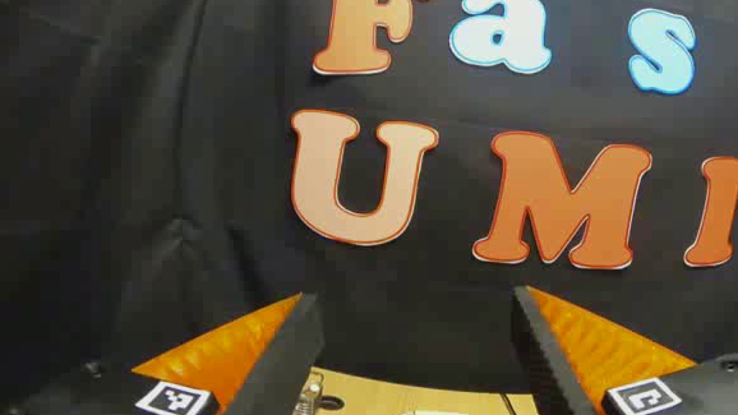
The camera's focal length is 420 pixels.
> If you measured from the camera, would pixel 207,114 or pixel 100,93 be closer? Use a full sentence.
Comparing how far pixel 207,114 and pixel 100,93 are from the camera, the nearer is pixel 100,93.
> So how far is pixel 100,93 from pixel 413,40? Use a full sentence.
The distance from pixel 100,93 to pixel 413,40 is 0.659 metres.
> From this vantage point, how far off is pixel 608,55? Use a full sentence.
The distance between the lens and pixel 608,55 is 0.714 metres.
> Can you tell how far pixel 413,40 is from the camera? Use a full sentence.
In camera coordinates, pixel 413,40 has a depth of 0.804 metres.
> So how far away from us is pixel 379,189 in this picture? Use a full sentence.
The z-distance from the camera to pixel 379,189 is 0.837 metres.
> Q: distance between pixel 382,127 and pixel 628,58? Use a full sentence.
The direct distance between pixel 382,127 and pixel 628,58 works out to 0.579 metres.
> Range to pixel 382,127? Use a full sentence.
Pixel 382,127 sits 0.823 metres from the camera.
